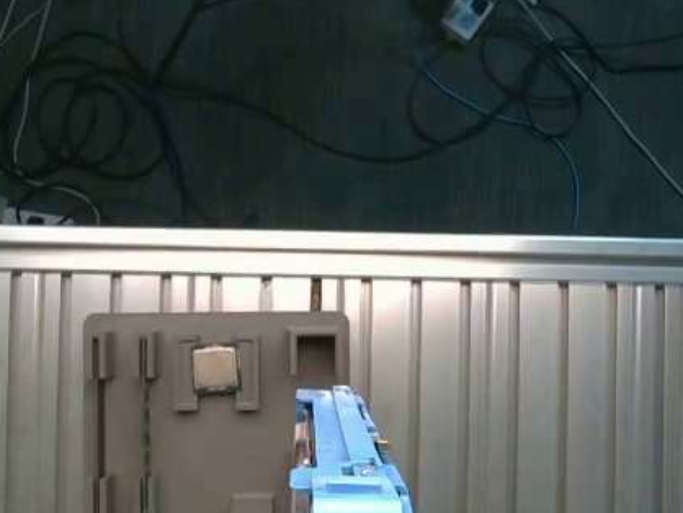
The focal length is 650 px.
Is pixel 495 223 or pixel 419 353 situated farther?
pixel 495 223

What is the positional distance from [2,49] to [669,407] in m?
1.39

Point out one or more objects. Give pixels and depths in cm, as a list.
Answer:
- ribbed table (589,438): 52.1 cm

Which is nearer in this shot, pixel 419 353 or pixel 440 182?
pixel 419 353

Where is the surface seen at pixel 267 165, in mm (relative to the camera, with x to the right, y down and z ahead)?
(-158, -188, 1373)

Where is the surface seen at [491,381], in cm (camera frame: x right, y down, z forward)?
(11.9, 10.1, 52.0)

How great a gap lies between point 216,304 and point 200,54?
3.302ft

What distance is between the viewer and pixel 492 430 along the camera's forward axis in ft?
1.69

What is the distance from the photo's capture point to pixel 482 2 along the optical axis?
1.44m

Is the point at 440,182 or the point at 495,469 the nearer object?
the point at 495,469

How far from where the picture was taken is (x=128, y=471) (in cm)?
47.5

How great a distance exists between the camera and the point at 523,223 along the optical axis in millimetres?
1417

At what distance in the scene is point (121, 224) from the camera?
133.3 centimetres

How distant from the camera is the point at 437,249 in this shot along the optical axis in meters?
0.53

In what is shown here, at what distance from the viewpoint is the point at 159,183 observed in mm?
1348

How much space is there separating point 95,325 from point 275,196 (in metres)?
0.90

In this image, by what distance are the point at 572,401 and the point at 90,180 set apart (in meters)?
1.11

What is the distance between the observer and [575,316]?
532mm
